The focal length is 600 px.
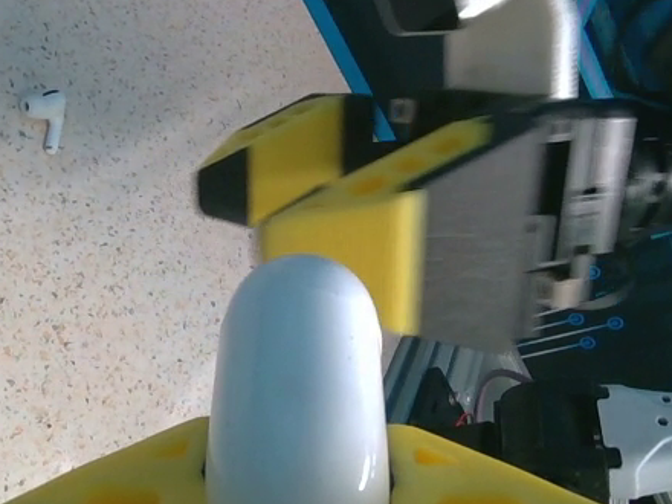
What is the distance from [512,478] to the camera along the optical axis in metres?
0.072

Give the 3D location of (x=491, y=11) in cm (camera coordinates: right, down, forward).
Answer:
(4.9, -7.6, 18.9)

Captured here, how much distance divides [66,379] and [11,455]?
0.133ft

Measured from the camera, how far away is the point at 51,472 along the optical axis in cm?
24.9

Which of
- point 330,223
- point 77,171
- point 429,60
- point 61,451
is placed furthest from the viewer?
point 429,60

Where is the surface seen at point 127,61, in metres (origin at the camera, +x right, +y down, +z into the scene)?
(-0.132, -0.120, 0.364)

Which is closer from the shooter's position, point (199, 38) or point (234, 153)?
point (234, 153)

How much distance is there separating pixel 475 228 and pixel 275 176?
3.42 inches

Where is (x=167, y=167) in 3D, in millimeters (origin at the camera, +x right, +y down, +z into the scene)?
(-106, -53, 364)

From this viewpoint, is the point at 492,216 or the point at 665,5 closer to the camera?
the point at 492,216

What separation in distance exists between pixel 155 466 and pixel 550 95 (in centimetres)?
16.0

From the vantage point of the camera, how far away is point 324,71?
0.590m

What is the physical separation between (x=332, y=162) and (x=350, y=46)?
0.499m

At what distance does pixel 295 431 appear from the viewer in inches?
2.40

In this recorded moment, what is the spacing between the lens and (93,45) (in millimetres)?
343

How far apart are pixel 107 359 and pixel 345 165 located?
0.524 feet

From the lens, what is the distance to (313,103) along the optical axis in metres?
0.216

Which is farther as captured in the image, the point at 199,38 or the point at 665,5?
the point at 199,38

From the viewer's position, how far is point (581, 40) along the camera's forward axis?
59.5 centimetres

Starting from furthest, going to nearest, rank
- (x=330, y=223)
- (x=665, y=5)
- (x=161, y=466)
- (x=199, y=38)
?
(x=199, y=38) → (x=665, y=5) → (x=330, y=223) → (x=161, y=466)

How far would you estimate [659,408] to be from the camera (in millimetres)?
403

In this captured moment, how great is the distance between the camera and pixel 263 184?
8.11 inches

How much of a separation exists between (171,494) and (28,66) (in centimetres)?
30.3
